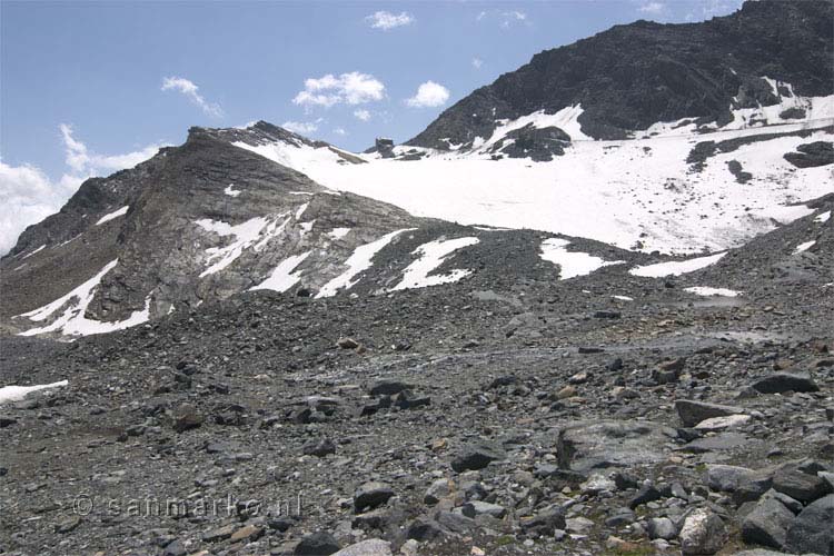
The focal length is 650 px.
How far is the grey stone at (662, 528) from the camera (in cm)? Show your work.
Edge pixels: (647, 529), (677, 529)
True span: about 26.6 cm
Apparent span = 677 - 647 = 30 px
Distance from the camera = focal length * true span / apparent span = 650 * 26.6 / 30 = 576.3 cm
